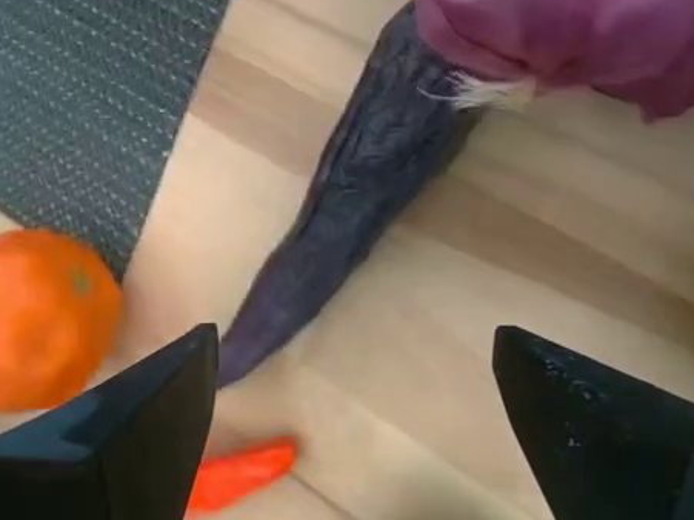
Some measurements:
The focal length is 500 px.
Which sits further from the lens, the spot at pixel (33, 42) or the spot at pixel (556, 465)? The spot at pixel (33, 42)
Of the spot at pixel (442, 119) and the spot at pixel (10, 176), which lies nearer to the camera? The spot at pixel (442, 119)
Taking 14cm as the threshold, is the spot at pixel (123, 440) beyond it from the camera? Answer yes or no. No
Is the gap between the camera and the spot at pixel (150, 168) smaller than 40cm? Answer yes or no. Yes
